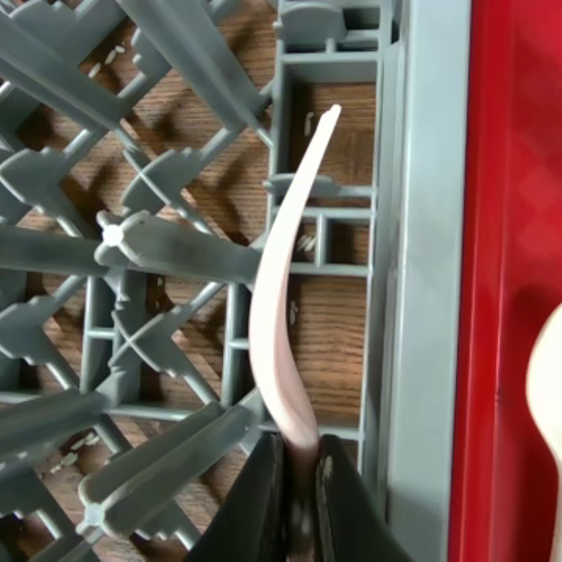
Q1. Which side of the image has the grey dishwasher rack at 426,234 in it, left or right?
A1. Right.

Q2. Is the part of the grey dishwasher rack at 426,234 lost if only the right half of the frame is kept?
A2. No.

